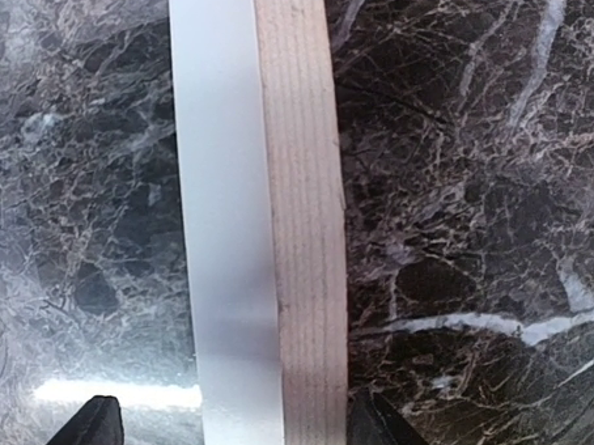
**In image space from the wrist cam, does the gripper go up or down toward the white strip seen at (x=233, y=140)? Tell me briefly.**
I'd say up.

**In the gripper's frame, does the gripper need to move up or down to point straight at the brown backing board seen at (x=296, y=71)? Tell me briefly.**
Move the gripper up.

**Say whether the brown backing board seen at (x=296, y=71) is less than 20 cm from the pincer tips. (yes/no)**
Yes.

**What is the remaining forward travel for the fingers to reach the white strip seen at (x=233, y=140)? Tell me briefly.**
About 3.7 cm, forward only.

